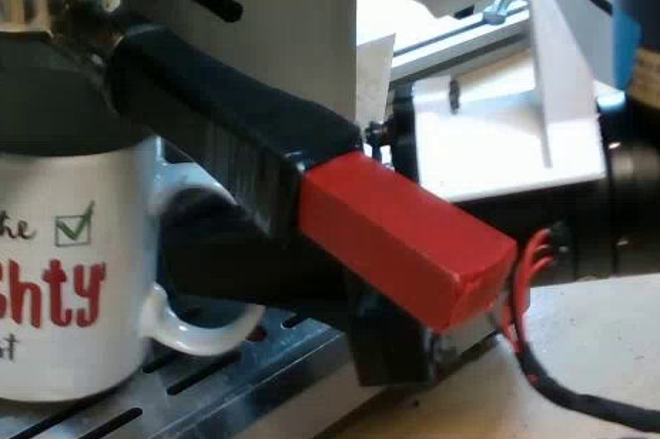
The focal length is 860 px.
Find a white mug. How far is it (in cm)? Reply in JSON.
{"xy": [43, 194], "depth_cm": 25.5}
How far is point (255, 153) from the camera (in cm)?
19.7
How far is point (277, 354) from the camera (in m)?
0.350
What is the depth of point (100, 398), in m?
0.324
